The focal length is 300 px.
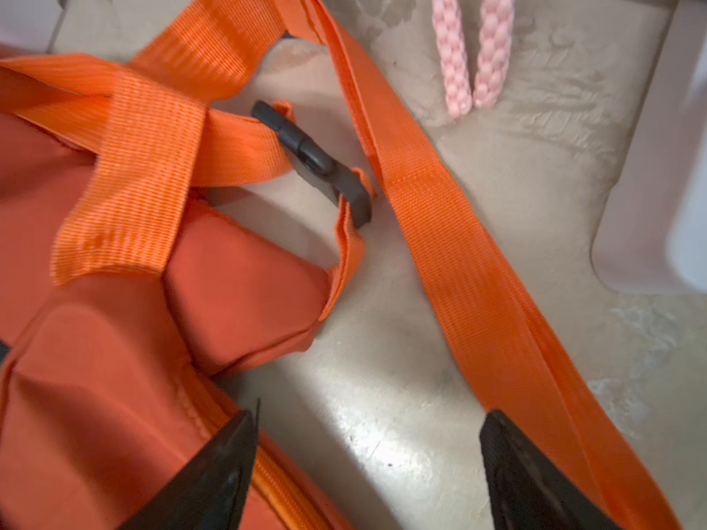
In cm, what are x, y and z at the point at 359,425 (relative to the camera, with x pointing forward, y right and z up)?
(16.0, 0.3, -8.0)

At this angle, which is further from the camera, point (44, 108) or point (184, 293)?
point (44, 108)

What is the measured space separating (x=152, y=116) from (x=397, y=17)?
0.452ft

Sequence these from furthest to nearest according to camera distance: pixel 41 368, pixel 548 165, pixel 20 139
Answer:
pixel 20 139
pixel 548 165
pixel 41 368

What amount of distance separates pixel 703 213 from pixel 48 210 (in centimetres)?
29.3

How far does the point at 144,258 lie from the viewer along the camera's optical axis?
13.8cm

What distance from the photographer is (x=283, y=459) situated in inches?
5.60

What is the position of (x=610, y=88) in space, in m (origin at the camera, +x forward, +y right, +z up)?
(0.145, 0.133, 0.085)

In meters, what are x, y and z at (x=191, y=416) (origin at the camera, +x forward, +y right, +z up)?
(0.123, -0.064, -0.056)

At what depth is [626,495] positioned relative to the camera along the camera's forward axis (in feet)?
0.427

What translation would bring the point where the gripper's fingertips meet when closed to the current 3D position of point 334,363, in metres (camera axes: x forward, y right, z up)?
(0.068, -0.016, 0.000)

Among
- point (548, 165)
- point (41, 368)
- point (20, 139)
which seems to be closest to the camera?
point (41, 368)

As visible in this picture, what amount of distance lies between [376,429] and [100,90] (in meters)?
0.244

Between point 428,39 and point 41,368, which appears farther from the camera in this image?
point 428,39

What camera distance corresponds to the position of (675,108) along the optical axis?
0.383ft

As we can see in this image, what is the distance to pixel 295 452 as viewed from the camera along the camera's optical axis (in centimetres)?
16.5

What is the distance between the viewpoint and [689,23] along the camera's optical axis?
0.402 ft

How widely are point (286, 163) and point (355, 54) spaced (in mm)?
60

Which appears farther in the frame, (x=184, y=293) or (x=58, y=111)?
(x=58, y=111)

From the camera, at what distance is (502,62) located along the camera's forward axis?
13.5cm

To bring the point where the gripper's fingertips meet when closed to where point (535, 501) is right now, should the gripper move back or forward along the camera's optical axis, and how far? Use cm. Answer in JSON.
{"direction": "back", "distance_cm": 2.9}

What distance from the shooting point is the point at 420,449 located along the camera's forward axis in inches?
6.07

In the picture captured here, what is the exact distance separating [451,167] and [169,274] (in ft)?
0.487

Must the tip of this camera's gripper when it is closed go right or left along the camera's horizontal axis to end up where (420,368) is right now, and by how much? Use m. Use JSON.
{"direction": "right", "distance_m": 0.030}

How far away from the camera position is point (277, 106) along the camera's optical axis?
0.137m

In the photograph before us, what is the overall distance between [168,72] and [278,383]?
6.16 inches

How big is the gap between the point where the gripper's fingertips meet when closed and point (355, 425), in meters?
0.071
